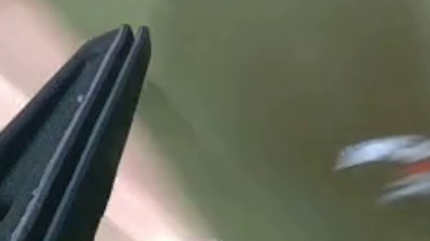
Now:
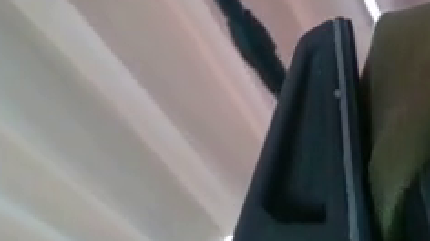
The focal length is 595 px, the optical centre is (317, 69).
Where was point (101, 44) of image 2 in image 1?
out of view
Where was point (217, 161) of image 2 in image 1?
[124, 174]
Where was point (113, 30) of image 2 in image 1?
[0, 56]
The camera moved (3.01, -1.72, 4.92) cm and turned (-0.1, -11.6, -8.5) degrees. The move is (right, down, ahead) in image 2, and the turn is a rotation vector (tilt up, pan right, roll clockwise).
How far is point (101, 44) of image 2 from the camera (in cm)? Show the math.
In image 1: out of view, so can't triangulate
Estimated depth ≈ 86.9 cm
